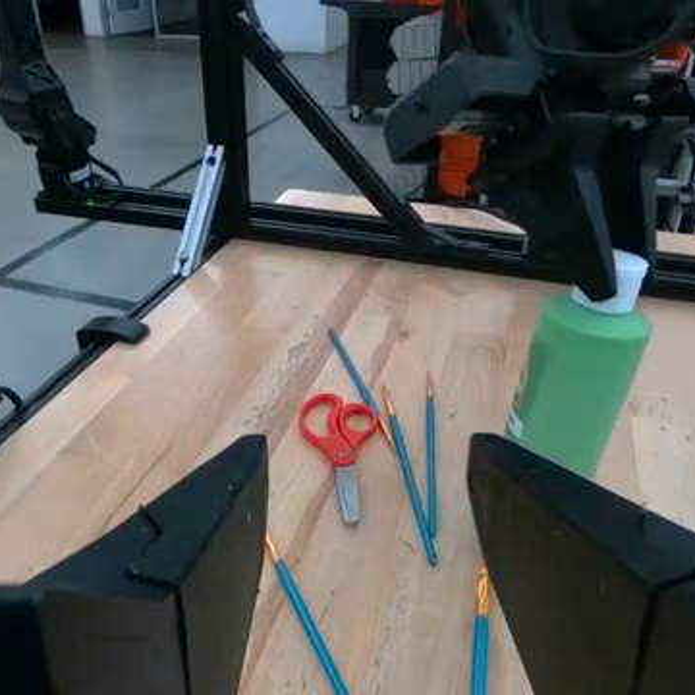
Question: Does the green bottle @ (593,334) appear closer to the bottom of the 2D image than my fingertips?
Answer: no

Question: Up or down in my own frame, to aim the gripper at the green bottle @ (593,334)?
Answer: down

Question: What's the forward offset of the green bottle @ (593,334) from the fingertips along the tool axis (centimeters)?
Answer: 16.2

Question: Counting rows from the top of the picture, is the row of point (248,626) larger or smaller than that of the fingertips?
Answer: larger

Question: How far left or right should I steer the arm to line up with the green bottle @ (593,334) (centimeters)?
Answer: 11.6 to the right

